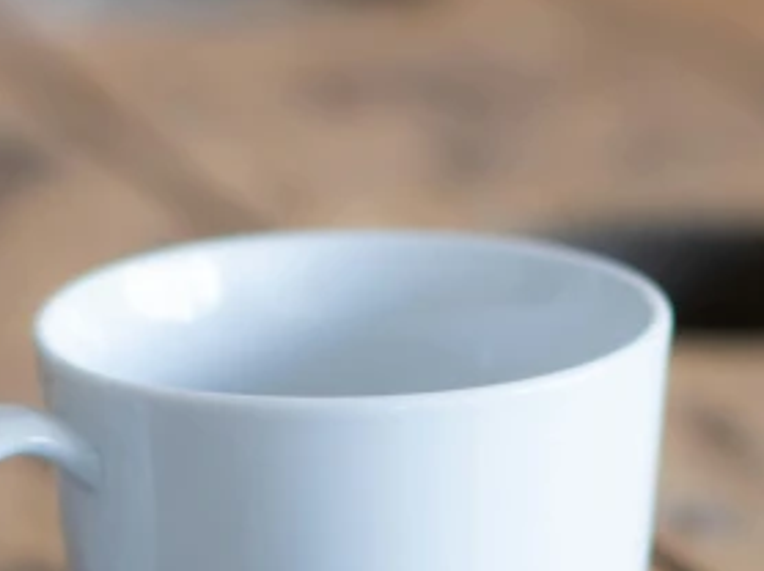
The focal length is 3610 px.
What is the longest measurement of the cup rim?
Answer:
Probably 8.4 cm.
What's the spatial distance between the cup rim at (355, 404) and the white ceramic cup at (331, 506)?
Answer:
~1.4 cm
